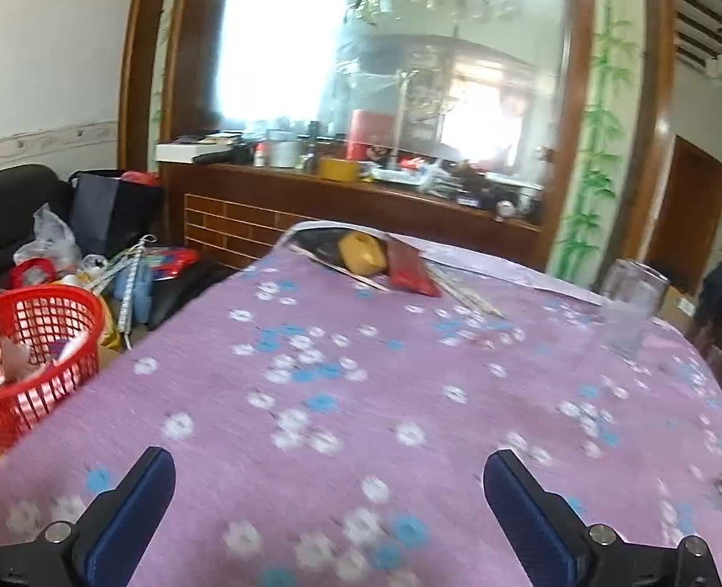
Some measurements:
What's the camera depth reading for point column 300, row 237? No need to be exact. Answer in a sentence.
The distance from the camera to point column 300, row 237 comes out to 669 millimeters.

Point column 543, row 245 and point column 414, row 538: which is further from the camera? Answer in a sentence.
Of the pair point column 543, row 245 and point column 414, row 538, the one farther out is point column 543, row 245.

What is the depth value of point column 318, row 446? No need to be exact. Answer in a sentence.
The estimated depth of point column 318, row 446 from the camera is 275 millimeters.

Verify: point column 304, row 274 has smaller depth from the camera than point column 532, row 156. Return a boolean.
true

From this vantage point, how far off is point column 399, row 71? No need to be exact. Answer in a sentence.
The distance from the camera to point column 399, row 71 comes out to 1008 millimeters.

